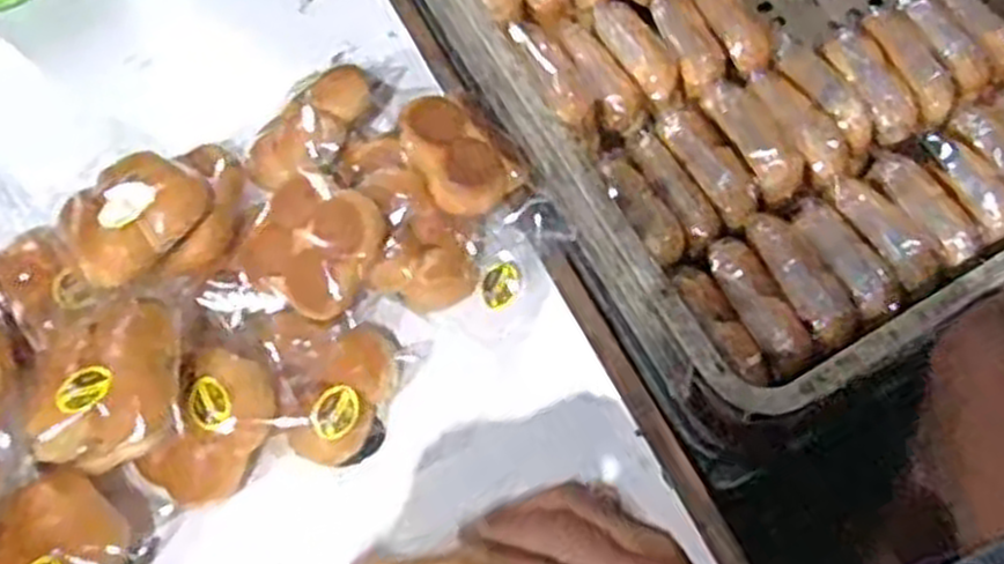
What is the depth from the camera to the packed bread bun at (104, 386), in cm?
67.2
